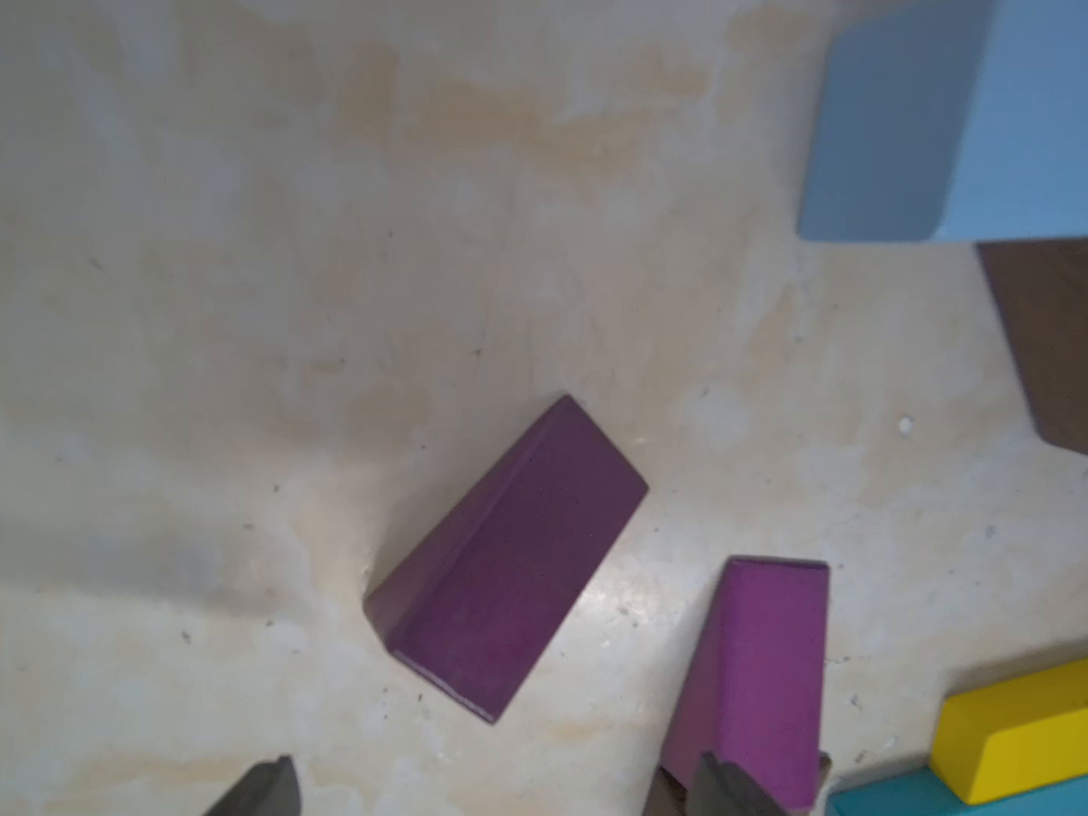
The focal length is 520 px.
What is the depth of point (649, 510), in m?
0.117
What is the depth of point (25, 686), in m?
0.112
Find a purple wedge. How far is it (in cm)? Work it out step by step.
Pixel: (511, 562)
Edge pixels: (416, 673), (626, 458)
Span in the image = √((626 − 416)² + (673 − 458)²) = 301 px
Real span ≈ 5.7 cm
Distance from the camera = focal length × real span / span in the image = 520 × 5.7 / 301 = 9.8 cm
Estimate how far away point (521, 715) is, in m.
0.135
